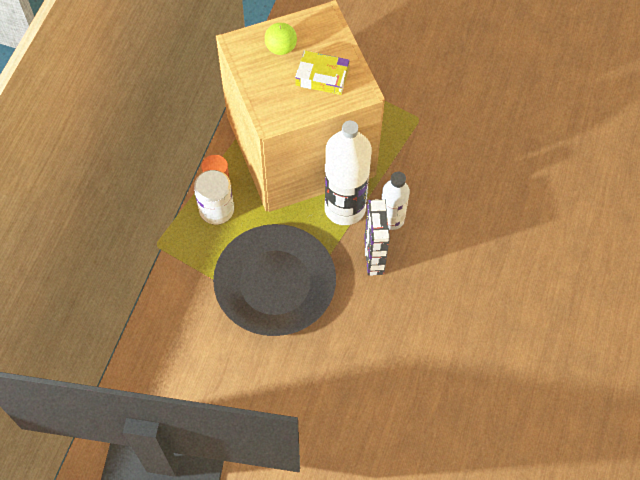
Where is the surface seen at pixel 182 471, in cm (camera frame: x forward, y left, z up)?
(188.0, 25.8, -43.4)

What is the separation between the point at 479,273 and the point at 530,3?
73.2 centimetres

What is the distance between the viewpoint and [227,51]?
1972 mm

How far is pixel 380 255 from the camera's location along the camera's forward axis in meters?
1.991

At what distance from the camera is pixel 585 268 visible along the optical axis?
2085 millimetres

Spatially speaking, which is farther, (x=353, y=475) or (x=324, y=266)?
(x=324, y=266)

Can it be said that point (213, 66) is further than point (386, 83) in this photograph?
Yes

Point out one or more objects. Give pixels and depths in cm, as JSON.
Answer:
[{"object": "can", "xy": [214, 197], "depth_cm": 202.7}]

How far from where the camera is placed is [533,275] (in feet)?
6.814

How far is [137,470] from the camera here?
188.0 cm

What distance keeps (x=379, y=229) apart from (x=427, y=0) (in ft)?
2.424

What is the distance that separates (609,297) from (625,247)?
124 mm

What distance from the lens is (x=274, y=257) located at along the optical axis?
6.842 feet

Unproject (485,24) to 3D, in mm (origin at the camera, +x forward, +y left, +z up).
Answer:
(2368, -391, 509)

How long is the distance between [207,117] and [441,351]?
1.414 m

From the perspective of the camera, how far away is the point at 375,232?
6.325 feet

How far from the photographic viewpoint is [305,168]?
2034mm

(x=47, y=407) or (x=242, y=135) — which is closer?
(x=47, y=407)
